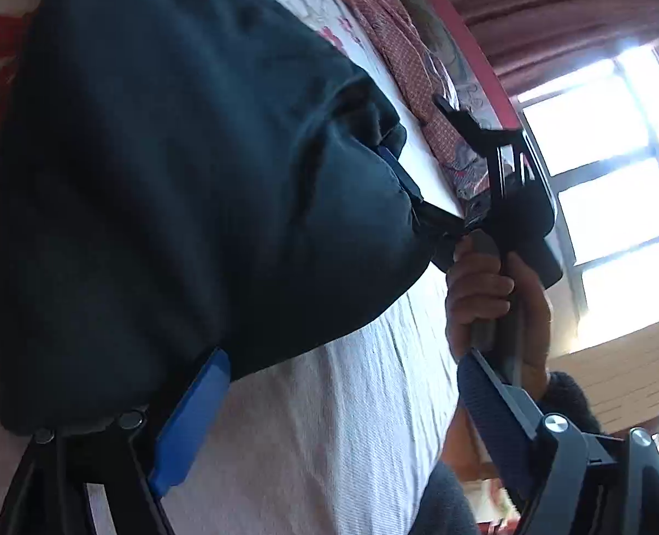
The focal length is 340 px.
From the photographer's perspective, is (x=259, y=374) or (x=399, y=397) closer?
(x=259, y=374)

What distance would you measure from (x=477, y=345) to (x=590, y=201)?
7.561ft

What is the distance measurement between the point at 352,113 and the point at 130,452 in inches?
10.10

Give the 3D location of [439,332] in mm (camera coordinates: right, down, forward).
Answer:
(158, 94, 463)

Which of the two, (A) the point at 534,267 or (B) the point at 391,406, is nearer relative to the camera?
(A) the point at 534,267

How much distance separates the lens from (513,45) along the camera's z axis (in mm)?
1630

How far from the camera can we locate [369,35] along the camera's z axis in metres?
0.78

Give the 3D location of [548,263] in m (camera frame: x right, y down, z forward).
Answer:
(0.179, -0.003, 0.234)

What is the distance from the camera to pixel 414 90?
2.687 ft

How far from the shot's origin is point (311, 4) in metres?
0.47

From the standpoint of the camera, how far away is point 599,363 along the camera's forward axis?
136.5 centimetres

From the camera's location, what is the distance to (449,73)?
1.41m

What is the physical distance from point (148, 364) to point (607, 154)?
2568 mm

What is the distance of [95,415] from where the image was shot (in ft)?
0.26

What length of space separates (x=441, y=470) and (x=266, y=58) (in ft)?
1.59

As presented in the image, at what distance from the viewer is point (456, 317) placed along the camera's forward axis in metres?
0.24

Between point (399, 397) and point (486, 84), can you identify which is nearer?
point (399, 397)

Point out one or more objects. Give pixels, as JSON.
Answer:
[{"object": "bright window", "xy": [626, 164]}, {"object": "dark navy pants", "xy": [178, 175]}]
